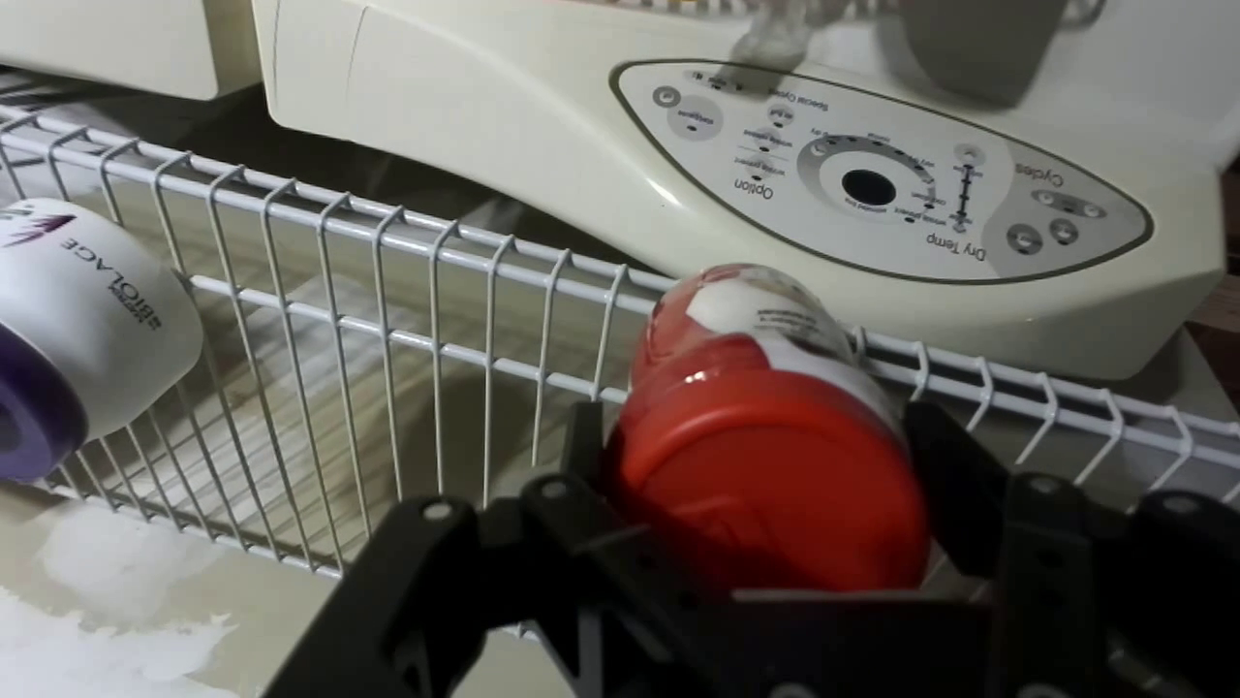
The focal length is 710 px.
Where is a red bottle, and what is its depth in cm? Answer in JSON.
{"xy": [759, 468], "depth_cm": 12.8}
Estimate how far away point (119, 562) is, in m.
0.49
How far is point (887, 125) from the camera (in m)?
0.47
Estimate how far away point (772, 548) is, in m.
0.13
